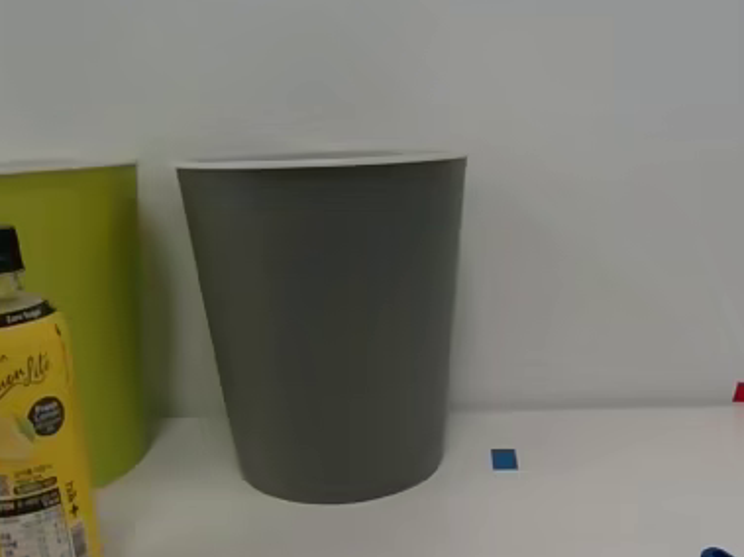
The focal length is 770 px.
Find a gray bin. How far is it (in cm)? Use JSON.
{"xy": [328, 326], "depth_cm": 48.4}
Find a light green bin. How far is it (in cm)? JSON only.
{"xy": [87, 314], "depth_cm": 51.8}
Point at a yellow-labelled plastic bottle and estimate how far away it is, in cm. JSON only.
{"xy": [12, 436], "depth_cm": 36.6}
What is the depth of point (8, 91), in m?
0.609
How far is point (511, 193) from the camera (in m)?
0.641
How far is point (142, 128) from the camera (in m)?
0.622
